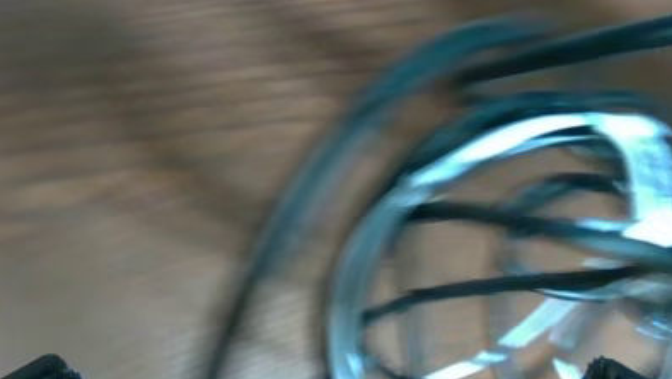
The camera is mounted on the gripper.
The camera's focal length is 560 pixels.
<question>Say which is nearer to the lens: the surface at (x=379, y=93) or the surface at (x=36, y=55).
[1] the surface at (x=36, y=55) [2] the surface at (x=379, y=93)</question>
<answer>[1] the surface at (x=36, y=55)</answer>
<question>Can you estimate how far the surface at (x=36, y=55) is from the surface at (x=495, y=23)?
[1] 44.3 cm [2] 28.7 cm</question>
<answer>[2] 28.7 cm</answer>
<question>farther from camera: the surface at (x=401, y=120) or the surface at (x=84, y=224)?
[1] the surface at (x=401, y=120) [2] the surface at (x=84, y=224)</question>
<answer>[1] the surface at (x=401, y=120)</answer>
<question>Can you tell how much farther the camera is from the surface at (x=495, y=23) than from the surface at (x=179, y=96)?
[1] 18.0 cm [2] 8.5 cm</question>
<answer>[2] 8.5 cm</answer>
